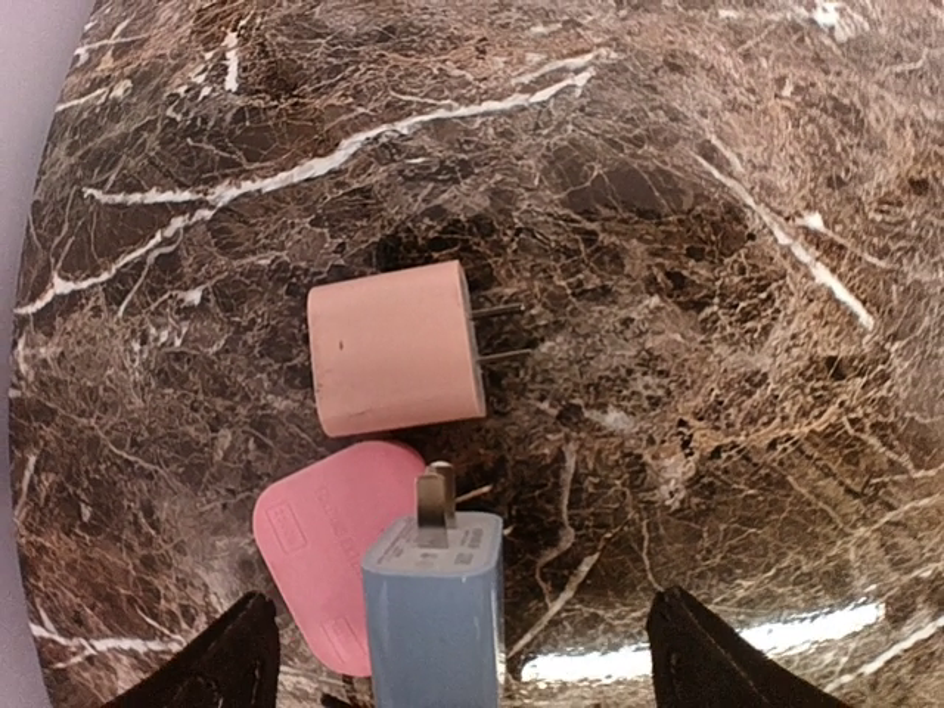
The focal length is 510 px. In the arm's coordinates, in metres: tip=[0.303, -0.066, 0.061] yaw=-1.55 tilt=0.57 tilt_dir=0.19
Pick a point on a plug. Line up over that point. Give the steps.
Plug: pixel (434, 596)
Spot straight below the gripper: (471, 624)
Error right in the image: about -0.006 m
Error up in the image: about 0.009 m
Image right, in the arm's axes = (cos(yaw), sin(yaw)) = (cos(-1.55), sin(-1.55)) = (0.021, -1.000)
Image up, in the arm's axes = (-sin(yaw), cos(yaw)) = (1.000, 0.021)
Move = error right * image right + error up * image up = -0.006 * (0.021, -1.000) + 0.009 * (1.000, 0.021) = (0.009, 0.006) m
Target = tip + move = (0.303, -0.066) + (0.009, 0.006) = (0.312, -0.060) m
Distance to move = sqrt(0.009^2 + 0.006^2) = 0.011 m
Already lined up (within 0.02 m)? 0.011 < 0.02, so yes
